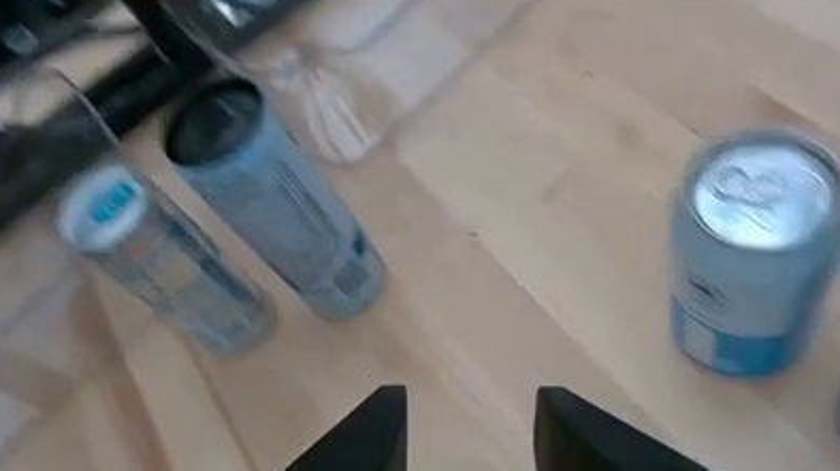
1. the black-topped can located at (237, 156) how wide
approx. 0.053 m
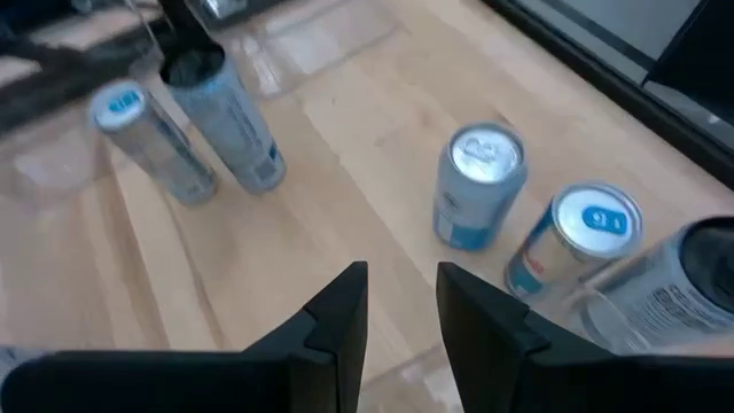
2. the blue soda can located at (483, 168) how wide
approx. 0.062 m
